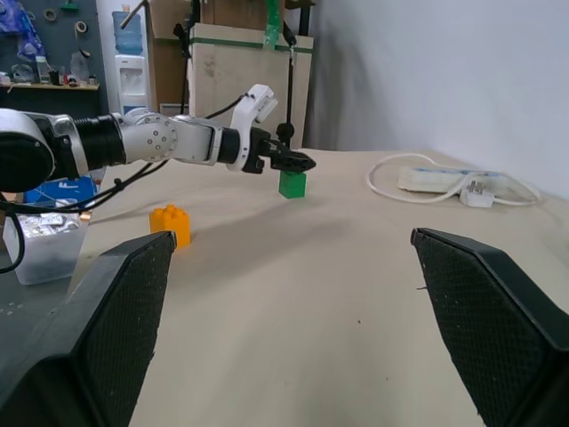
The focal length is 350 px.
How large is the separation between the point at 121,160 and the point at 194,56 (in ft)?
3.174

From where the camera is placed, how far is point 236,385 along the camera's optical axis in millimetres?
240

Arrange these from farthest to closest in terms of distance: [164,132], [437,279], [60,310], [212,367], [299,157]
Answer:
[299,157] → [164,132] → [212,367] → [437,279] → [60,310]

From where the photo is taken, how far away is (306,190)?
0.590 metres

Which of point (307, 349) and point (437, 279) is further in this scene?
point (307, 349)

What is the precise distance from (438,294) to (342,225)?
0.386 m

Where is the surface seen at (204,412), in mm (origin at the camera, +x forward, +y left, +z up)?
(221, 47, -127)

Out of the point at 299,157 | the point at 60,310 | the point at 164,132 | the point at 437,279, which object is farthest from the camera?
the point at 299,157

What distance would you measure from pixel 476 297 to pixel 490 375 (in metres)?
0.015

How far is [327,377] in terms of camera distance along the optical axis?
0.247 metres

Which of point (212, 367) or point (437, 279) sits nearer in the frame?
point (437, 279)

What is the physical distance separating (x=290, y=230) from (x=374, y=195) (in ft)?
0.672

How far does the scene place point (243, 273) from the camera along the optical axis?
36.4 centimetres

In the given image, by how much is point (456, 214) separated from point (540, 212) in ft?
0.461

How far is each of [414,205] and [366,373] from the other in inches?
14.04

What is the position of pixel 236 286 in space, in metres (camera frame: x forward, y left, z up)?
(0.343, 0.041, -0.073)

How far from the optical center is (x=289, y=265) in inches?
14.85

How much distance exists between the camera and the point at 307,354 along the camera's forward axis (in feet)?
0.874

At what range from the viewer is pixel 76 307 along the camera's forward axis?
62 millimetres

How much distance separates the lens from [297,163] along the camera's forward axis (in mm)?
502

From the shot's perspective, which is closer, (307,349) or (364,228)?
(307,349)

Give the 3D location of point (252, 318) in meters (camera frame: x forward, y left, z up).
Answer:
(0.301, 0.022, -0.092)

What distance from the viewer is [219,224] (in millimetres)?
462
